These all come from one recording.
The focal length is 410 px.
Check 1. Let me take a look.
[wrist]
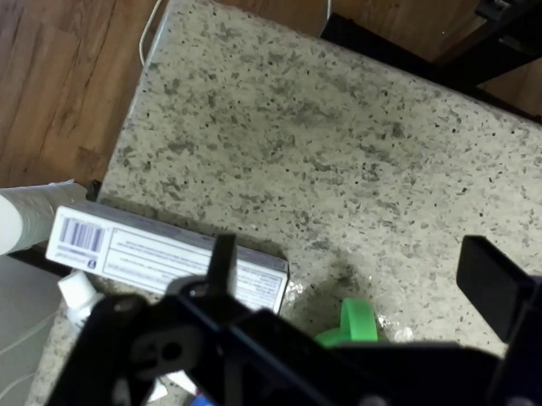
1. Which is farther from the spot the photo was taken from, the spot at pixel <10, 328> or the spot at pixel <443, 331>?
The farther one is the spot at pixel <10, 328>.
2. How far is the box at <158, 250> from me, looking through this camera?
Around 0.242m.
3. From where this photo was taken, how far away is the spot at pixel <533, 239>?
Around 0.264m.
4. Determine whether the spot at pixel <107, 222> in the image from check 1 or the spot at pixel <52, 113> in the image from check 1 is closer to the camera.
The spot at pixel <107, 222> in the image from check 1 is nearer.
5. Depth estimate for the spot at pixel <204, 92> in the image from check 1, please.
The depth is 0.259m.
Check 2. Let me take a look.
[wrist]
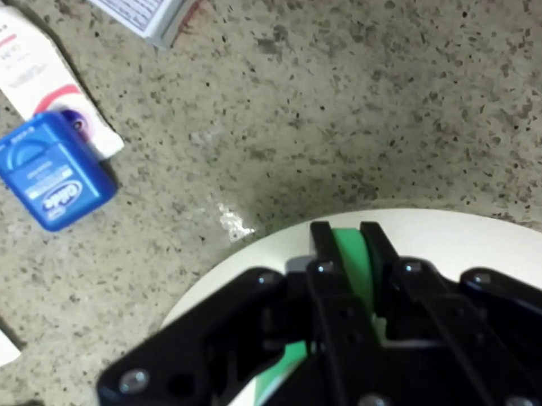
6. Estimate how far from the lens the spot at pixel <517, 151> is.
Around 0.206m.
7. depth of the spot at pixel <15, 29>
Looks like 0.194m.
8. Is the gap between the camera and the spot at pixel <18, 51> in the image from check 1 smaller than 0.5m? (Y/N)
N.
